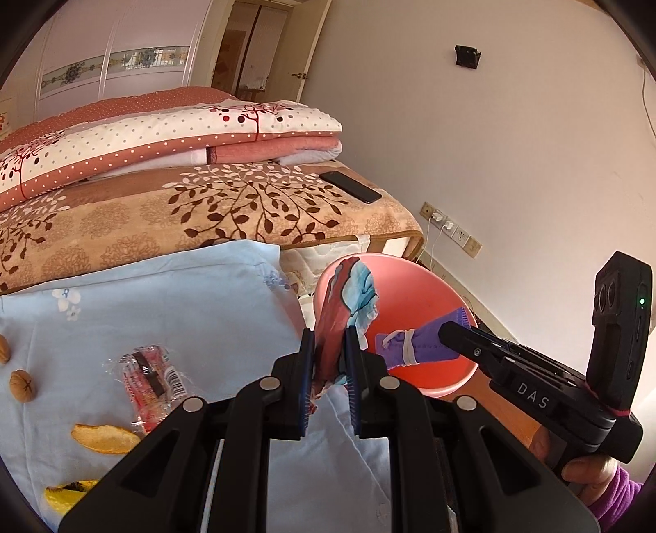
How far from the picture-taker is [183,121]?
1.276ft

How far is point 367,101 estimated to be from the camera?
4.992 feet

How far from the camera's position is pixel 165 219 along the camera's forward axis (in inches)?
13.11

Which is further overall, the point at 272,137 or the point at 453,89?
the point at 453,89

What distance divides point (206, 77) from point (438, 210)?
271.3 cm

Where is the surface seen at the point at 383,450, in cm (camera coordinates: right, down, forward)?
(4.7, 15.5, 17.3)

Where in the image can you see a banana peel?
(66,492)

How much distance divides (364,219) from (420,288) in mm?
208

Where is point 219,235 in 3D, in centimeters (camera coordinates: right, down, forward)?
(-16.7, -5.3, 35.9)

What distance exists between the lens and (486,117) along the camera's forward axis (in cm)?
91.8

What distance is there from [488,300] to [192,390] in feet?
4.455

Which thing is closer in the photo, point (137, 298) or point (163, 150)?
point (137, 298)

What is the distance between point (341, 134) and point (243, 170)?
5.155ft

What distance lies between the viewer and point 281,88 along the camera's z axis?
2276 millimetres

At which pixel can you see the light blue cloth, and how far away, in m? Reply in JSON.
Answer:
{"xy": [164, 311], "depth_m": 0.231}

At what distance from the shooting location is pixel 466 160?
1.088 meters

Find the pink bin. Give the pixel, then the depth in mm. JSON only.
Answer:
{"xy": [427, 311], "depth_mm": 372}

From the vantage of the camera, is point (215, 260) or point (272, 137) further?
point (272, 137)

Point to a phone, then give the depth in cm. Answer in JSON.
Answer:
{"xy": [351, 186], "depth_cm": 58.1}

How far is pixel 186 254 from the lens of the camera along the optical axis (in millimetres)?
287

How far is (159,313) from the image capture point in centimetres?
22.7
